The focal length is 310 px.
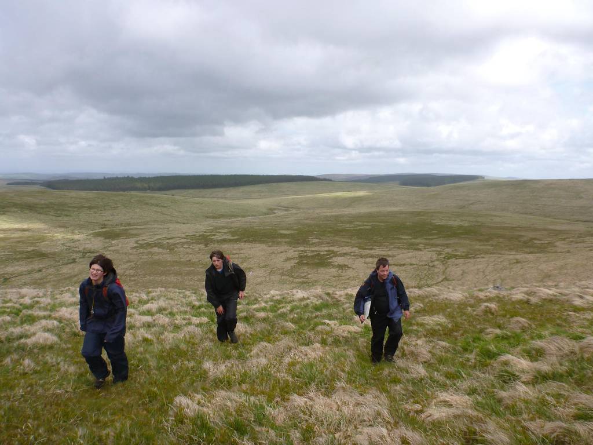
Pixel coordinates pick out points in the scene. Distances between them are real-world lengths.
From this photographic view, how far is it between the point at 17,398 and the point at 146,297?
517 inches

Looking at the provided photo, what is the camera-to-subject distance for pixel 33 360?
7695mm

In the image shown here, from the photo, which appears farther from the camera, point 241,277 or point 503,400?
point 241,277

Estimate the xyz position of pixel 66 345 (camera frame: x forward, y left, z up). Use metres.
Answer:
(9.07, 6.68, -3.56)

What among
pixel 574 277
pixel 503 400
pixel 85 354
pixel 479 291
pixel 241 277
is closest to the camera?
pixel 503 400

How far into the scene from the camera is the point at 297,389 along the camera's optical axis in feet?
20.8

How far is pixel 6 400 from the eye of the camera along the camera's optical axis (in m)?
5.74

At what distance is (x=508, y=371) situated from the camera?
6.61 meters

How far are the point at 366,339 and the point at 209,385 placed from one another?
200 inches

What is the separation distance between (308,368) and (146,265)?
33530mm

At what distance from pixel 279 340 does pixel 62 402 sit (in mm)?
5547

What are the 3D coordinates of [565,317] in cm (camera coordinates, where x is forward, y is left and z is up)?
(1051, -905, -319)

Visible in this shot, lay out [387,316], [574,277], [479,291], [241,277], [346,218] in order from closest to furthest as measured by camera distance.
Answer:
[387,316]
[241,277]
[479,291]
[574,277]
[346,218]

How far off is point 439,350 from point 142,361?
784 centimetres

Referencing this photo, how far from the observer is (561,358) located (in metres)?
6.93

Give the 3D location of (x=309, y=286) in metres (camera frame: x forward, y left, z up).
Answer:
(26.81, -1.12, -5.49)

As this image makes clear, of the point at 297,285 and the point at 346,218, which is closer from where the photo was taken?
the point at 297,285

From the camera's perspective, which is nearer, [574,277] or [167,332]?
[167,332]

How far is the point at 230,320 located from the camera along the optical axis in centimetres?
954

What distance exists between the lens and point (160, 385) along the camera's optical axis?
22.1 feet

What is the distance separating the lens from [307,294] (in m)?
18.9

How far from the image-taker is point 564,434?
4039 mm

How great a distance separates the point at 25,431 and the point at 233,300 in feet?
17.6
